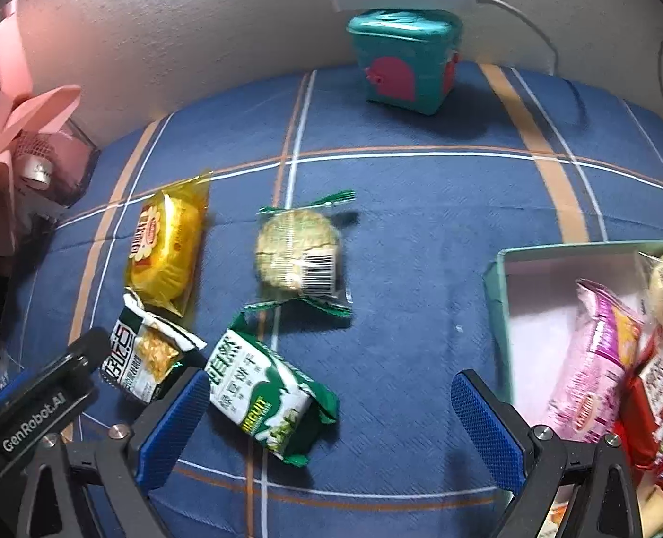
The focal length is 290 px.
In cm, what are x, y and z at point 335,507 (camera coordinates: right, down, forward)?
(0.2, 13.2, 12.2)

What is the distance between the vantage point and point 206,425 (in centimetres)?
15.3

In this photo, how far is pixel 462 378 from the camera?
99 millimetres

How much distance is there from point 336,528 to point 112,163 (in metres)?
0.486

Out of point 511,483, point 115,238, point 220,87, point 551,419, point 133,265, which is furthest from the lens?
point 220,87

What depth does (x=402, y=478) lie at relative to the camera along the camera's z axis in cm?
12.3

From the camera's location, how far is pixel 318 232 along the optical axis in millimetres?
167

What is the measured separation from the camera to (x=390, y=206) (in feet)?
0.615

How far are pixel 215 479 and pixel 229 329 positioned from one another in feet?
0.332

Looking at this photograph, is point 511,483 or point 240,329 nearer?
point 511,483

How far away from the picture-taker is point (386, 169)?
0.657 ft

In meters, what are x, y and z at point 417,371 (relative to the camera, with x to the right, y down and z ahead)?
(0.047, 0.055, 0.145)

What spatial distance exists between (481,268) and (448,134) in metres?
0.118

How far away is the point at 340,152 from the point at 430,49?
0.110 m

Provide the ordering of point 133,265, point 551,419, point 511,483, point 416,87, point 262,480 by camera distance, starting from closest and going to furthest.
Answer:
1. point 511,483
2. point 551,419
3. point 262,480
4. point 133,265
5. point 416,87

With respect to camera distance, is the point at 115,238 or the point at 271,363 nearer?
the point at 271,363

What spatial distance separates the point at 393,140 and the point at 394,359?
0.533 ft

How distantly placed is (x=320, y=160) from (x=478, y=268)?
0.139 m

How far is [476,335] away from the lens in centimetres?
14.6

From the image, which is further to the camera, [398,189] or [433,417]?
[398,189]

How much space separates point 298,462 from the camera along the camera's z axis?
0.123 metres

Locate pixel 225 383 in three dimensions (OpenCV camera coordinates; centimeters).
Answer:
(-5.6, 6.1, 13.9)

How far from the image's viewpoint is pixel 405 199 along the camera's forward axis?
0.187 metres
